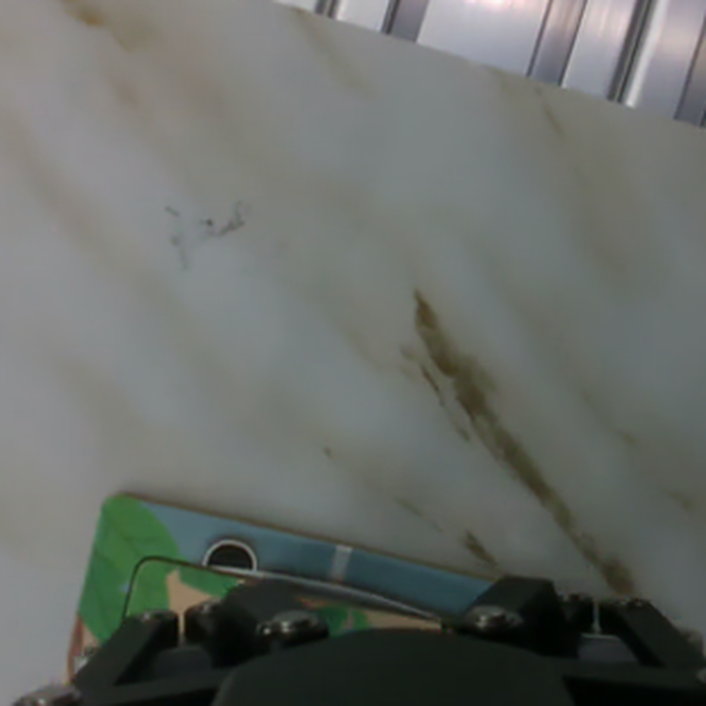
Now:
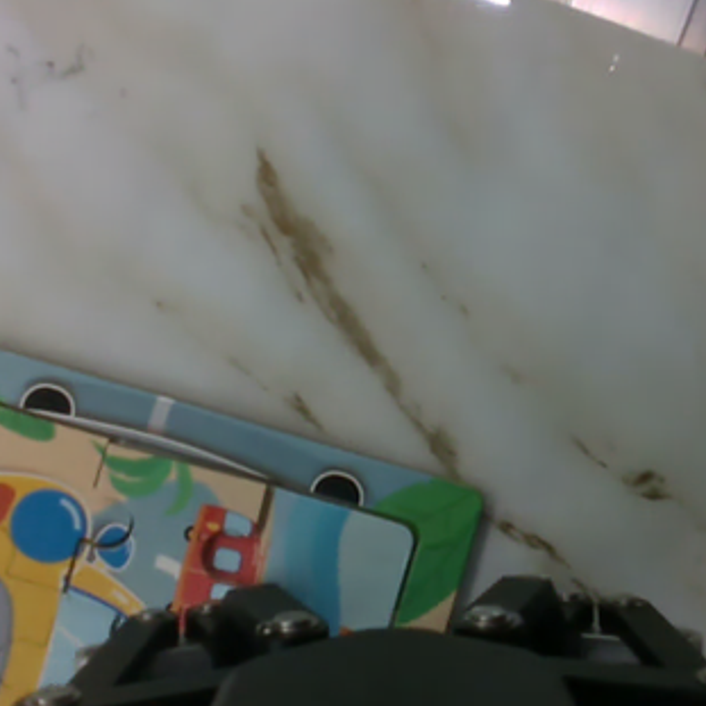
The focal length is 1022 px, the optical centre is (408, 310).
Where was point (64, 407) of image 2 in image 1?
[246, 562]
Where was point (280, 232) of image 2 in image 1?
[441, 372]
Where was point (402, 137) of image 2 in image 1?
[557, 271]
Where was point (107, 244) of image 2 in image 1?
[273, 395]
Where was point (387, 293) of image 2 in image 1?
[551, 427]
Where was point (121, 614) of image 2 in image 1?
out of view
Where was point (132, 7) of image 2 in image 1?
[284, 162]
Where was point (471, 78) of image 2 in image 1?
[620, 209]
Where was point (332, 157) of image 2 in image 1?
[488, 296]
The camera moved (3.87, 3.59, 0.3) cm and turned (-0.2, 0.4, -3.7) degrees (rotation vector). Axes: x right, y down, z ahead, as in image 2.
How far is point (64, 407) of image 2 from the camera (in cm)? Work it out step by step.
In image 1: (246, 562)
Lens distortion: small
Corrected for the turn = (246, 562) rotated by (0.2, -0.4, 3.7) degrees = (223, 547)
Disparity in x = 223 - 64 = 159 px
Pixels from centre = 223 - 408 = -185 px
Depth = (focal length * move right - pixels from centre * move ahead) / disparity = (1022 * 3.87 - (-185) * 0.3) / 159 = (3955.14 - (-55.5)) / 159 = 4010.64 / 159 = 25.2 cm
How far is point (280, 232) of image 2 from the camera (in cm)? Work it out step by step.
In image 1: (441, 372)
Lens distortion: small
Corrected for the turn = (441, 372) rotated by (0.2, -0.4, 3.7) degrees = (430, 370)
Disparity in x = 430 - 280 = 150 px
Pixels from centre = 430 - 408 = 22 px
Depth = (focal length * move right - pixels from centre * move ahead) / disparity = (1022 * 3.87 - 22 * 0.3) / 150 = (3955.14 - 6.6) / 150 = 3948.54 / 150 = 26.3 cm
